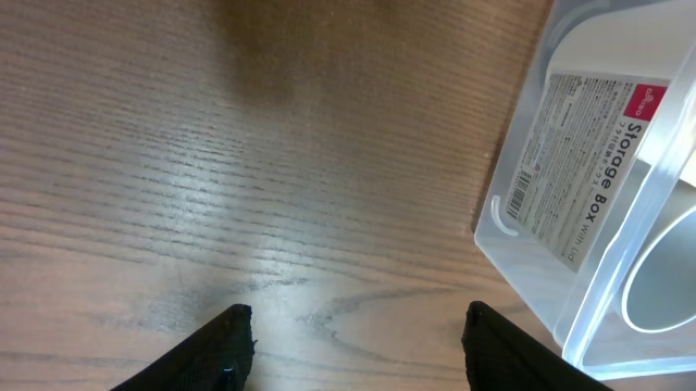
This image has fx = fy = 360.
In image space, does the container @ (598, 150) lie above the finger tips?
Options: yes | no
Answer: yes
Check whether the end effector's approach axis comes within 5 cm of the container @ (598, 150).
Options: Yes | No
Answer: No
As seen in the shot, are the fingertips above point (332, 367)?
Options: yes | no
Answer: yes
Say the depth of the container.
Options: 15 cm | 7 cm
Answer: 15 cm
